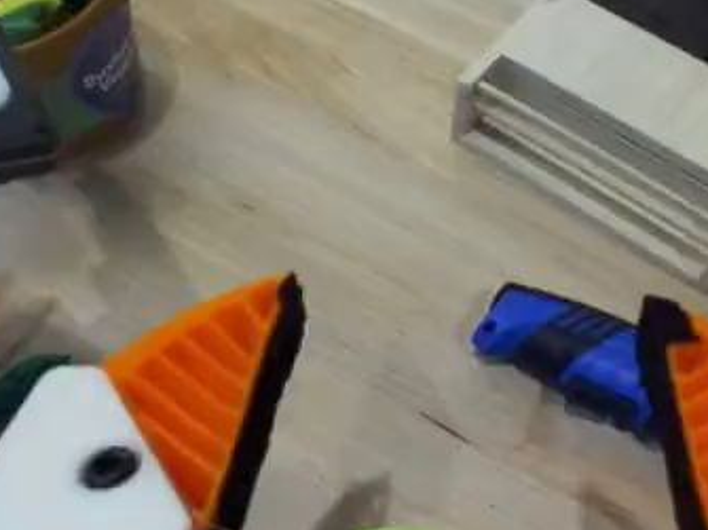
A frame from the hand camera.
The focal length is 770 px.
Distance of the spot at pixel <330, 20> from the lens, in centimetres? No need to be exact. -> ~54 centimeters
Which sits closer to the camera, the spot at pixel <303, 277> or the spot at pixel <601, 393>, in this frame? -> the spot at pixel <601, 393>
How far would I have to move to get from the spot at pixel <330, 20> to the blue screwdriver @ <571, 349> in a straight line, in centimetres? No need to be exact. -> ~29 centimeters
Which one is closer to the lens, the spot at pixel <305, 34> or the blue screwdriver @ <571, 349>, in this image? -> the blue screwdriver @ <571, 349>
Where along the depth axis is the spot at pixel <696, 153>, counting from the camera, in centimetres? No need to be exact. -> ~41 centimeters
